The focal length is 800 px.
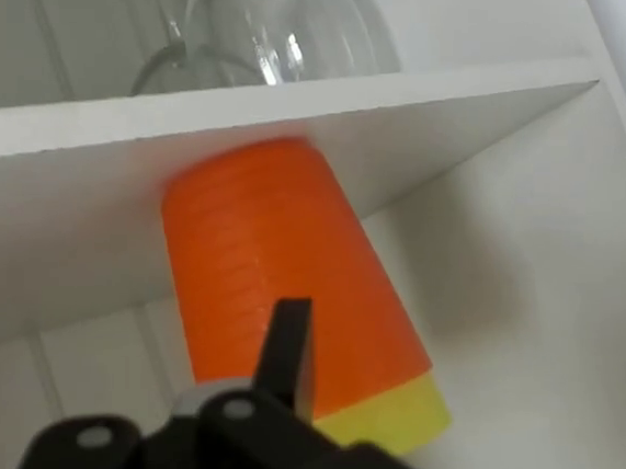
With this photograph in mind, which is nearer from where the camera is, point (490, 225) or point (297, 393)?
point (297, 393)

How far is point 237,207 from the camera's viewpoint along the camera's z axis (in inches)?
9.60

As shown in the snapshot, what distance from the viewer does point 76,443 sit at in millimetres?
109

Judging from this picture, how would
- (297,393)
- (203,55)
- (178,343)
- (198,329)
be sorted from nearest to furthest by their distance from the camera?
(297,393)
(198,329)
(203,55)
(178,343)

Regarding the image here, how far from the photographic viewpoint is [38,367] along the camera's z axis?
1.555 feet

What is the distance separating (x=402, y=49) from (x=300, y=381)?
0.316m

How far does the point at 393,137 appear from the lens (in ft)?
1.002

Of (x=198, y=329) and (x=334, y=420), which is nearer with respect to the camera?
(x=334, y=420)

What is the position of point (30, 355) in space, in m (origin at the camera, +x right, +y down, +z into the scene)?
(-0.160, 0.069, 0.473)

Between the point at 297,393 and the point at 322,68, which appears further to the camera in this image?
the point at 322,68

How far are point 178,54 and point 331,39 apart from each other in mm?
154

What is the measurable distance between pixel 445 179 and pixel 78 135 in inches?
9.62

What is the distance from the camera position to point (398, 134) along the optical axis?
30.6cm

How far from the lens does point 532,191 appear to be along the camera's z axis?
37.1 cm

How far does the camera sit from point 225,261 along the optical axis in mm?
241

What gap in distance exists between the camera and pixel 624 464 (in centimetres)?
35.9

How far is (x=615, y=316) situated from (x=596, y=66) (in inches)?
4.33

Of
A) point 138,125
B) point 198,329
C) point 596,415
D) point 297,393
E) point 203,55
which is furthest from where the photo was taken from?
point 203,55

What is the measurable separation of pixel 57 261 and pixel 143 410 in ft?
0.649

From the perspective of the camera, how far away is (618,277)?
0.343 meters

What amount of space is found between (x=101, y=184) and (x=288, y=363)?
130mm

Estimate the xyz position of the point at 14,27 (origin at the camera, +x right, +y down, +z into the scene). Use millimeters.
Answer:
(-189, -132, 530)

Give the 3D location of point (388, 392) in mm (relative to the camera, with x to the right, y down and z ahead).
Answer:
(22, 45, 228)
